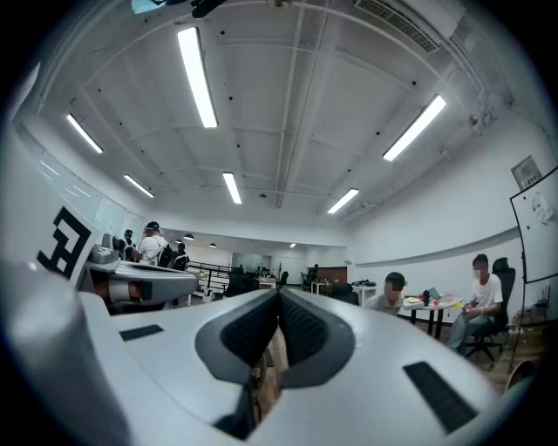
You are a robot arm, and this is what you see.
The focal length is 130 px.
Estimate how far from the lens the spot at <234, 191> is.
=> 2.88 meters
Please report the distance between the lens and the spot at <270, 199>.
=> 4.59 meters
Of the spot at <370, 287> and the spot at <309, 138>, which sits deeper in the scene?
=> the spot at <370, 287>
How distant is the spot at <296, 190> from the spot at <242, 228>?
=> 2.22 meters
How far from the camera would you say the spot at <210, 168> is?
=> 3.36 meters
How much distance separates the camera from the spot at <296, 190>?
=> 3.95 meters
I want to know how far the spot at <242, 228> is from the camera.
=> 4.49 meters
